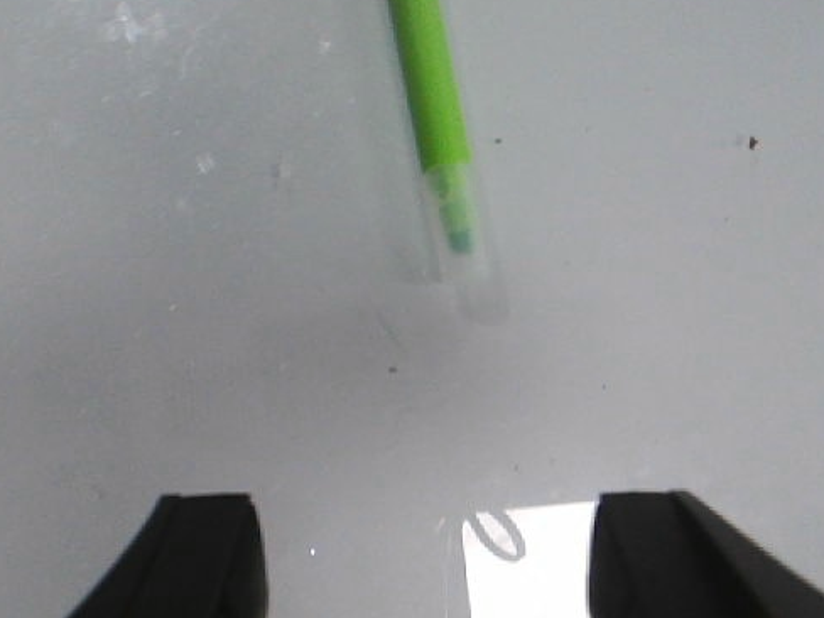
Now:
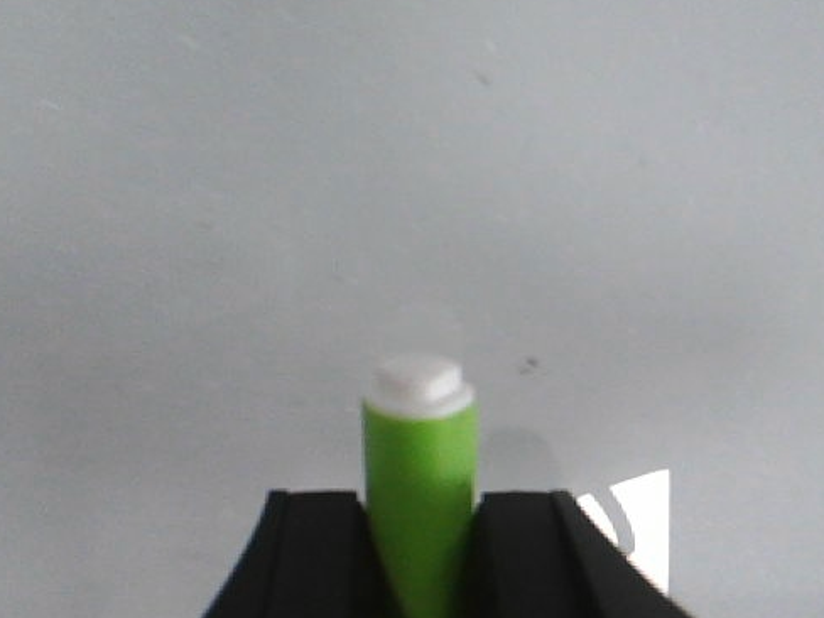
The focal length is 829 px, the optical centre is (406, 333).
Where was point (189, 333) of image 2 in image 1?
out of view
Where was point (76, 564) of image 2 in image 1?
[174, 48]
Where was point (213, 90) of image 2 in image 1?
out of view
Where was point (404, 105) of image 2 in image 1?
out of view
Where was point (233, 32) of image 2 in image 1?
out of view
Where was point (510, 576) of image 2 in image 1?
on the gripper
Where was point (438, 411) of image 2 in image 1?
out of view
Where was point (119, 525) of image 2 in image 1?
[199, 22]
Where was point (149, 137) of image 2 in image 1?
out of view
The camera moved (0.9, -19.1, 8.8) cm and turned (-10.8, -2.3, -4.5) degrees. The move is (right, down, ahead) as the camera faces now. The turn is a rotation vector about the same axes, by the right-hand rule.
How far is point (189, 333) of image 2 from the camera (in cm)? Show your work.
Match in image 1: out of view, so can't triangulate
Depth ≈ 15.4 cm
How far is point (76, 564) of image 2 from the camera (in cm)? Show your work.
Match in image 1: (174, 48)
Lens distortion: small
Corrected for the turn = (174, 48) rotated by (10.8, 2.3, 4.5) degrees = (221, -155)
Disparity in y = -155 - 564 = -719 px
Pixels from centre = -155 - 333 = -488 px
Depth = (focal length · move down - pixels from centre · move ahead) / disparity = (829 · (-19.1) - (-488) · 8.8) / (-719) = (-15833.9 - (-4294.4)) / (-719) = -11539.5 / (-719) = 16.0 cm
